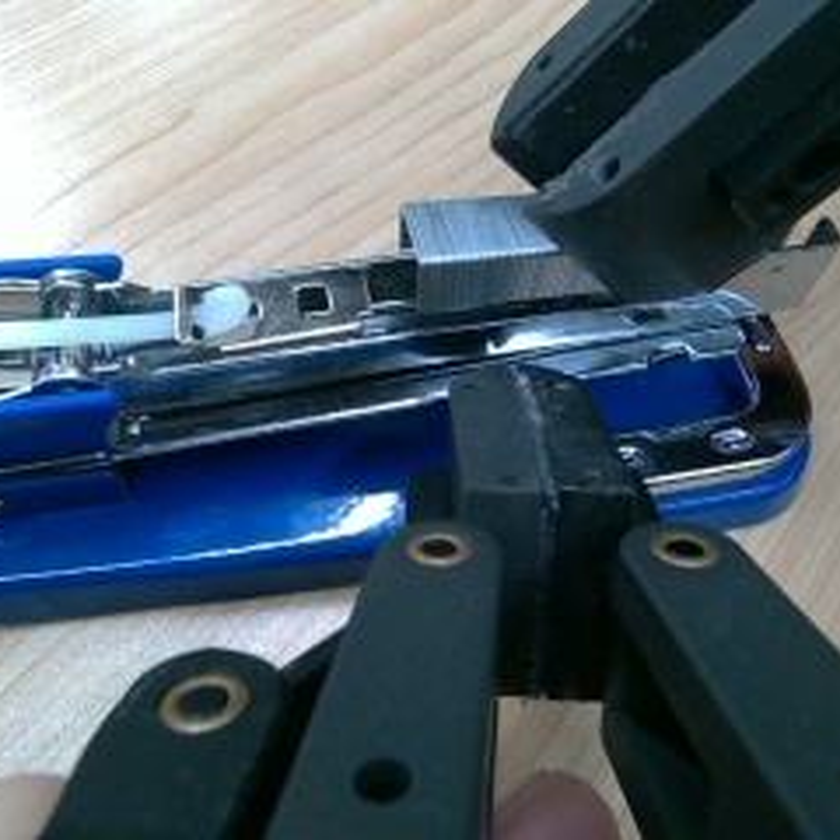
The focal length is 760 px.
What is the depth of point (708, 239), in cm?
8.4
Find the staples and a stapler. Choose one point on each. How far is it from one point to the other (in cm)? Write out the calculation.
Staples: pixel (477, 250), depth ~ 9.9 cm
Stapler: pixel (274, 509), depth ~ 10.7 cm
Offset in the image plane ~ 4.5 cm
Depth offset = 10.7 - 9.9 = 0.8 cm
Total distance = sqrt(offset in the image plane**2 + depth offset**2) = sqrt(4.5**2 + 0.8**2) = 4.6 cm
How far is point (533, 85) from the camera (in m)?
0.101
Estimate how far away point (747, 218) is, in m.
0.081
